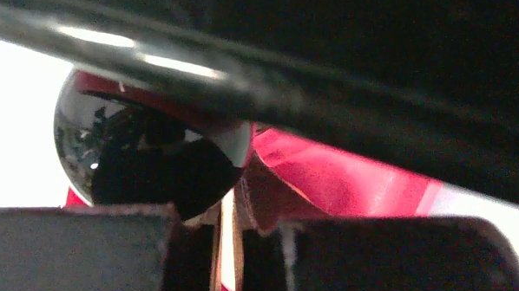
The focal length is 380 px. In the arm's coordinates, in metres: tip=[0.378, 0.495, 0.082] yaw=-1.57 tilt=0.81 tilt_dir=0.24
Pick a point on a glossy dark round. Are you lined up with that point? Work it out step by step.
Glossy dark round: pixel (143, 156)
Where the gripper would land, going straight down: (255, 112)
Gap right in the image ~ 0.005 m (as if seen from straight overhead; perspective puts the point's pixel left of the landing spot)
Gap up in the image ~ 0.015 m (as if seen from straight overhead; perspective puts the point's pixel below the landing spot)
Image right, in the arm's axes = (cos(yaw), sin(yaw)) = (cos(-1.57), sin(-1.57)) = (0.001, -1.000)
Image up, in the arm's axes = (-sin(yaw), cos(yaw)) = (1.000, 0.001)
Move = gap right * image right + gap up * image up = 0.005 * (0.001, -1.000) + 0.015 * (1.000, 0.001) = (0.015, -0.005) m
Target = tip + move = (0.378, 0.495) + (0.015, -0.005) = (0.393, 0.490) m
Distance to move = sqrt(0.015**2 + (-0.005)**2) = 0.016 m
Lined up (within 0.02 m)? 0.016 < 0.02, so yes
